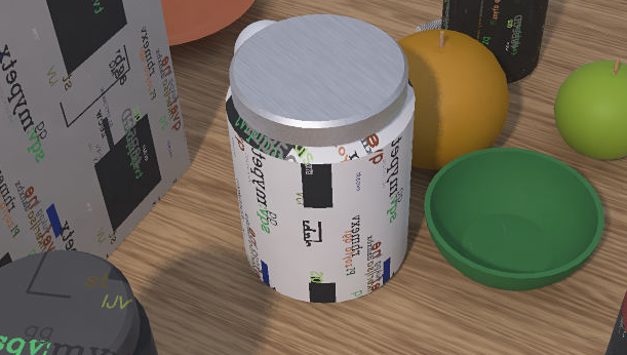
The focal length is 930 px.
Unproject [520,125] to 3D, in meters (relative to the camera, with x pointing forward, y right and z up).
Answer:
(0.579, 0.130, 0.032)

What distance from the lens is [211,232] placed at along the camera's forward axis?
0.53 m

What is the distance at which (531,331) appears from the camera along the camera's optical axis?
1.540 feet

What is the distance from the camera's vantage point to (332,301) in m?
0.48

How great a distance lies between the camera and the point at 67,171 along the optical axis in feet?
1.50

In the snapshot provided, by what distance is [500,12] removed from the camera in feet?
1.84

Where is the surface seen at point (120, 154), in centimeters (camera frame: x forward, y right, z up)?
(49.3, -10.1, 1.2)

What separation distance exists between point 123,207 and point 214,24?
181mm

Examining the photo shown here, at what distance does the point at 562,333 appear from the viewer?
0.47m

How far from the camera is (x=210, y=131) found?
0.58 metres

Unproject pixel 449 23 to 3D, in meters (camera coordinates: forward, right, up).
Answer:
(0.589, 0.086, 0.098)

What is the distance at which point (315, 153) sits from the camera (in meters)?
0.41

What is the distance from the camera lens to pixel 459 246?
504 millimetres
